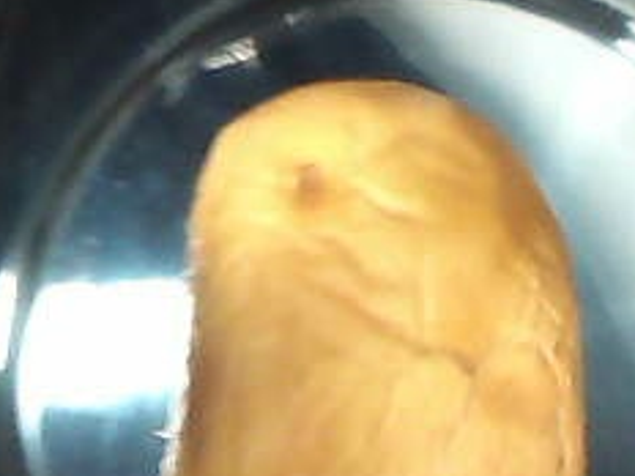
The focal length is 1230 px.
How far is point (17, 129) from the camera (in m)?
0.196
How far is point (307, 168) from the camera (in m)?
0.150
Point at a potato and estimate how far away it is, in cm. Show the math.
Pixel: (376, 422)
Edge pixels: (179, 407), (584, 407)
Size in pixels = 584 - 179 = 405 px
True size ≈ 4.7 cm
Depth = focal length × true size / size in pixels = 1230 × 4.7 / 405 = 14.3 cm
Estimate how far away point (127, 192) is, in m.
0.208
